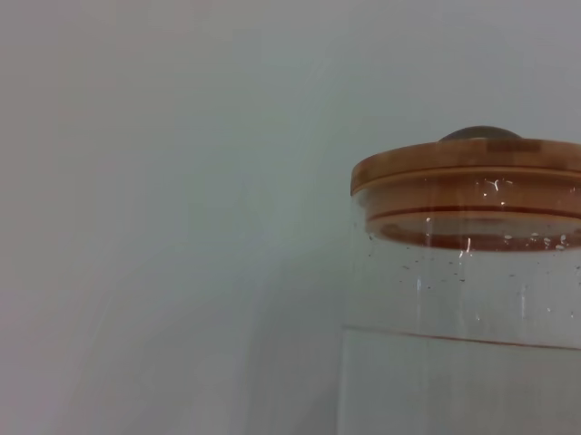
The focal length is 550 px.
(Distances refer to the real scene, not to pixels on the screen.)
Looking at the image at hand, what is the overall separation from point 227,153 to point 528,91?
0.25 meters

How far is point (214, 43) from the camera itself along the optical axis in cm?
44.0

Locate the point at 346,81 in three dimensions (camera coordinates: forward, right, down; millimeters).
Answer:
(445, 50, -112)

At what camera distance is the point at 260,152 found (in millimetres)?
425

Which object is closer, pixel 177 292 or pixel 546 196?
pixel 546 196

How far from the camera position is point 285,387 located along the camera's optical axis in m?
0.39

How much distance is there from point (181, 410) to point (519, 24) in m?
0.41

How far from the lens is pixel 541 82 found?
0.46 meters

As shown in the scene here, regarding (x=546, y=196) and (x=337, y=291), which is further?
(x=337, y=291)

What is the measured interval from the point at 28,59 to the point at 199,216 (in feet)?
0.57

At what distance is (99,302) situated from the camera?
390 millimetres

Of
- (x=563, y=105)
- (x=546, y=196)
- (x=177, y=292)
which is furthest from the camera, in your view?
(x=563, y=105)

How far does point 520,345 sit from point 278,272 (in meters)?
0.19

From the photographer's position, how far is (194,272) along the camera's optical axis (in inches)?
15.78

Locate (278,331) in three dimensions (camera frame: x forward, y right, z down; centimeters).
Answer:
(39.9, -0.4, 8.0)

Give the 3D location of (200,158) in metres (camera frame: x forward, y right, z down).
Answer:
(0.419, -0.064, -0.047)

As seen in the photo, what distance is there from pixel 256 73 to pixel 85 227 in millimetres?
176

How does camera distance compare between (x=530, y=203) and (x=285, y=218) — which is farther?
(x=285, y=218)

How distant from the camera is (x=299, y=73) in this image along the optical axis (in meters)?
0.44

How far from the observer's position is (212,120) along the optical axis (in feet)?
1.40

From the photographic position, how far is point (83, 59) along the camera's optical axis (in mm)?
425

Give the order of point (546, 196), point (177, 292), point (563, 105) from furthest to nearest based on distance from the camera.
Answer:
point (563, 105) > point (177, 292) > point (546, 196)

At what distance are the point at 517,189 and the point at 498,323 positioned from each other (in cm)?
6.1
